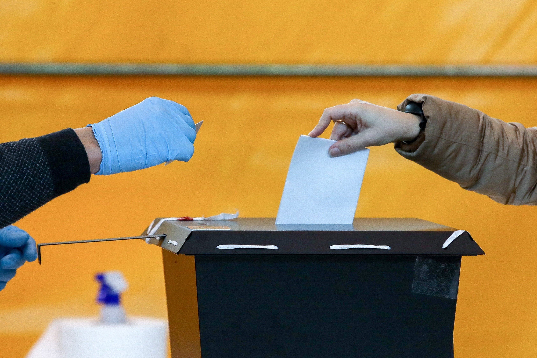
- the black wristwatch broader than 8 centimeters
= nope
- teleop here, will the white ballot paper fit between the pads at 7.2 centimeters open?
= nope
- What's the grasp width for the blue latex glove at (x=145, y=135) (cm)? Digits only.
= 9.2
- Please, the length of the metal rod at (x=91, y=241) (cm)? Digits only.
= 16.8
- how big is the ballot box lid lengthwise
Measure in cm. Digits only.
= 43.3
